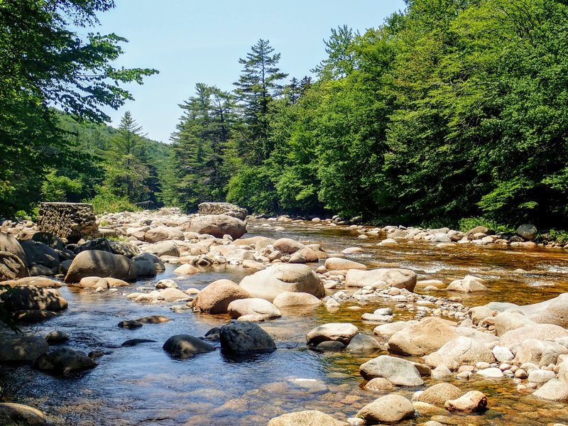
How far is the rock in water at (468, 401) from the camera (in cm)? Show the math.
Edges: (444, 403), (487, 403)
Actual size ≈ 39.8 cm
Size in the image = 487 - 444 = 43 px
Focal length ≈ 500 px
Distance from the camera = focal length · actual size / size in the image = 500 · 39.8 / 43 = 462.8 cm
